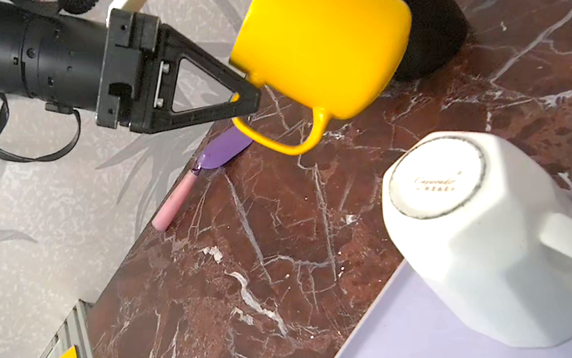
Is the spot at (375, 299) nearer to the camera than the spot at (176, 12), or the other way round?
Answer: The spot at (375, 299).
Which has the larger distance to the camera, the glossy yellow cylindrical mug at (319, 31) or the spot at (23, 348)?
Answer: The spot at (23, 348).
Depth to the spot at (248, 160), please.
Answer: Approximately 58.5cm.
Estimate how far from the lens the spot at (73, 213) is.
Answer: Approximately 67.8cm.
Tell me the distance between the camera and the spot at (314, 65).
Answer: Approximately 27.4cm.
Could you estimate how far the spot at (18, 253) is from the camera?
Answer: Approximately 64.0cm.
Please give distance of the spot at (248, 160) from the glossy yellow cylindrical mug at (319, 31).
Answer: Approximately 33.3cm.
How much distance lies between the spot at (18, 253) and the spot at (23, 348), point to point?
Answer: Approximately 17.9cm.
